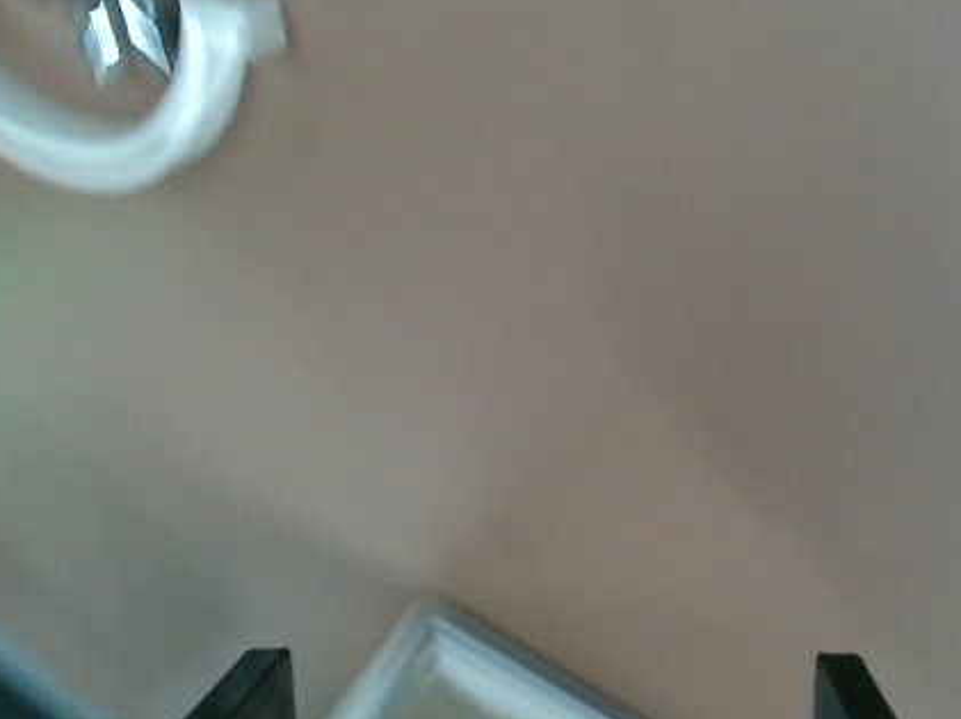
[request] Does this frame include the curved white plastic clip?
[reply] yes
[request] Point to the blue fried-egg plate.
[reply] This image doesn't seem to have a blue fried-egg plate in it.
